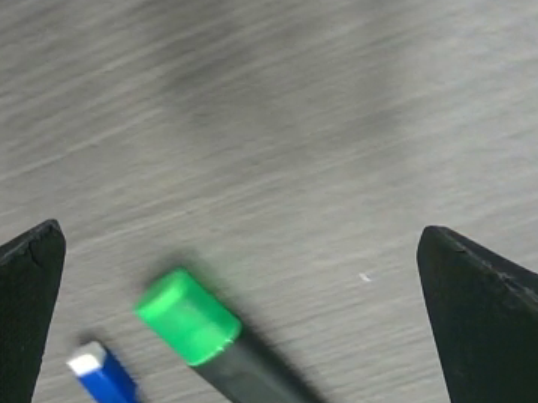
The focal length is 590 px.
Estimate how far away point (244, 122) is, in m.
0.206
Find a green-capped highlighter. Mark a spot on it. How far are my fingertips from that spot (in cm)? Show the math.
Where the fingertips would meet: pixel (246, 233), depth ~ 14.9 cm
Green-capped highlighter: pixel (206, 334), depth ~ 21.9 cm
Forward = object depth - fingertip depth = 21.9 - 14.9 = 7.0 cm
Right of the fingertips ~ -1.6 cm
Down from the fingertips ~ 4.6 cm
Total distance = sqrt(forward**2 + right**2 + down**2) = sqrt(7.0**2 + (-1.6)**2 + 4.6**2) = 8.5 cm
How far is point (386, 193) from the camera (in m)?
0.214
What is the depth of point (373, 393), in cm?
24.6
